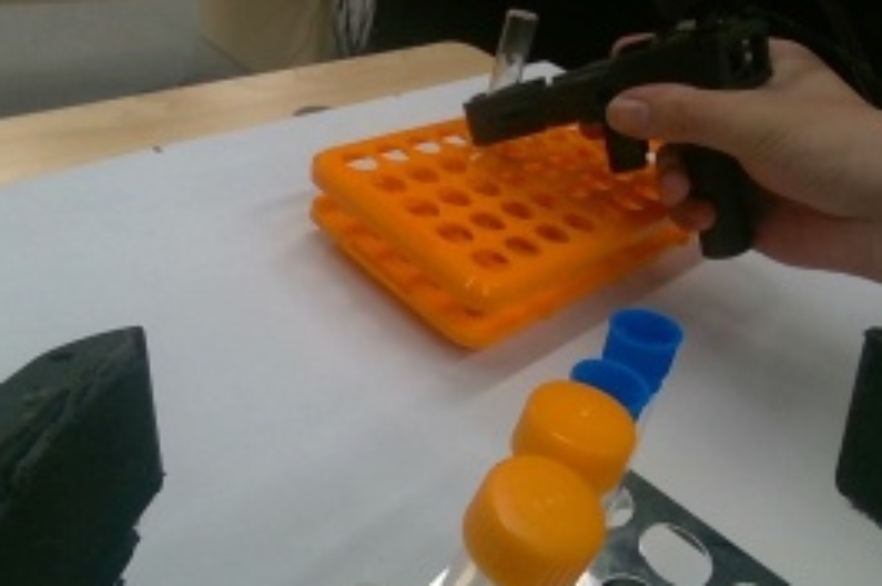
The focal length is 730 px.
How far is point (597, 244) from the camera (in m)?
0.347
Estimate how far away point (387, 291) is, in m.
0.363
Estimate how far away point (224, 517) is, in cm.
25.0
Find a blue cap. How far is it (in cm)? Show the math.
Pixel: (644, 334)
Opposite edges: (609, 331), (671, 362)
Apparent size = sqrt((671 - 609)^2 + (362 - 331)^2) = 69 px
Real size: about 1.5 cm
Distance from the camera = focal length * real size / apparent size = 730 * 1.5 / 69 = 15.9 cm
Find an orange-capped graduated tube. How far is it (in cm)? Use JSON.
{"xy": [534, 524], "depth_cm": 10.9}
